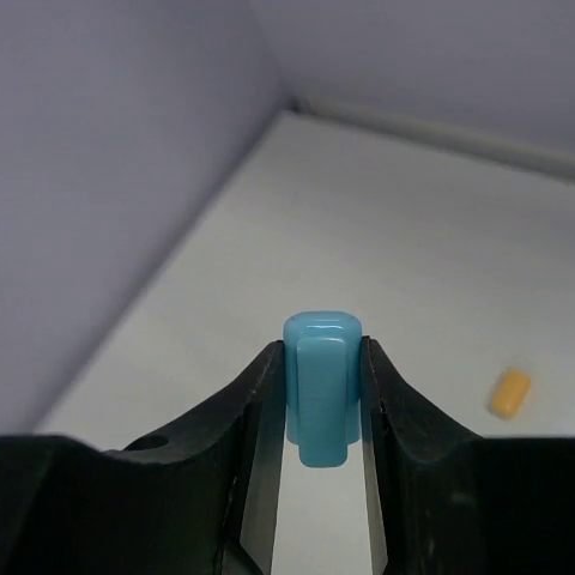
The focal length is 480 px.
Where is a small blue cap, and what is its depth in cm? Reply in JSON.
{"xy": [321, 383], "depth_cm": 13.4}
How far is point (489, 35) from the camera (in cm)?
46.8
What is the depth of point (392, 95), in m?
0.627
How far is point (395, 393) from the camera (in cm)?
10.0
